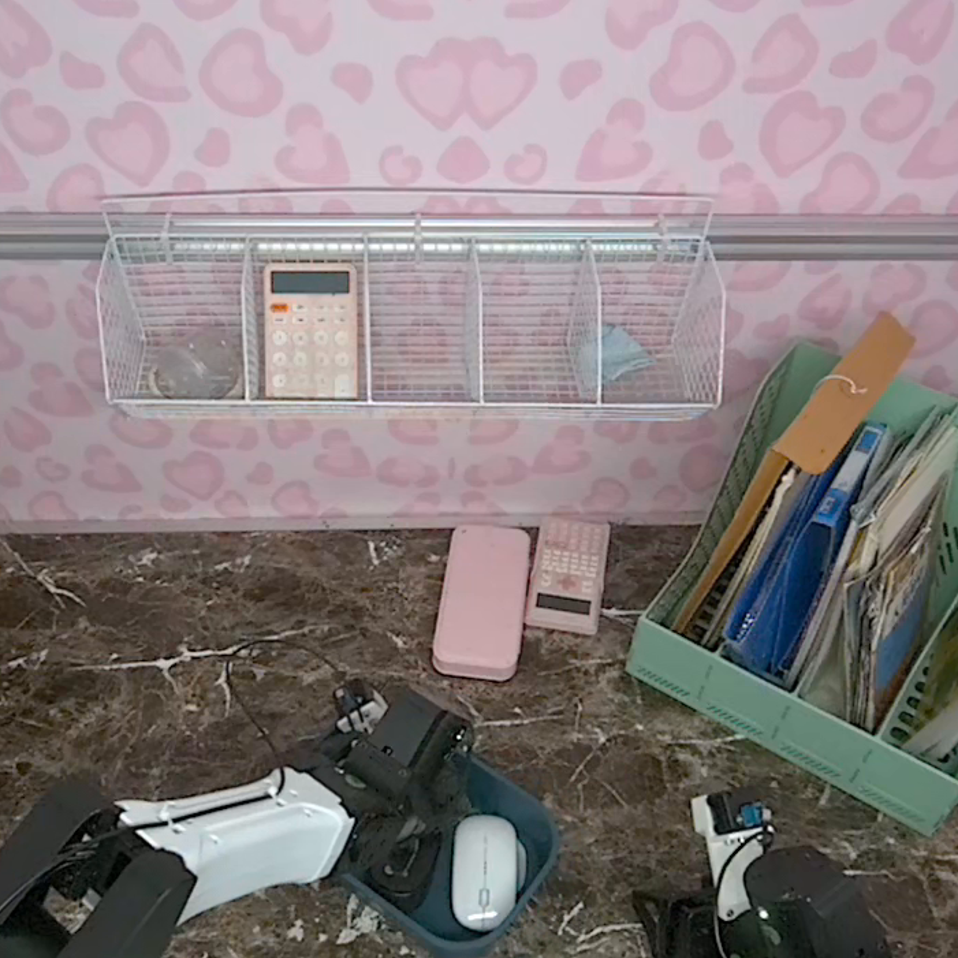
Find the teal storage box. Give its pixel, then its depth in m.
(433, 919), 0.919 m
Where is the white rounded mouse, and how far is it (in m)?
(489, 867), 0.927 m
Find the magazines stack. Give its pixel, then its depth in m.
(897, 517), 0.884 m
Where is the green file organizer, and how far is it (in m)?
(856, 593), 0.875 m
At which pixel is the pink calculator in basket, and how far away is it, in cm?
(310, 313), 96.0 cm
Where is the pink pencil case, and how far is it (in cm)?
(484, 595), 114.1 cm
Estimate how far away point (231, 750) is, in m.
1.037
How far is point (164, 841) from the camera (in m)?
0.541
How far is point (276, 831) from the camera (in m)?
0.602
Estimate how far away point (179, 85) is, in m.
0.887
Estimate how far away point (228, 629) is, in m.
1.139
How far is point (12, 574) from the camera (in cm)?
119.0
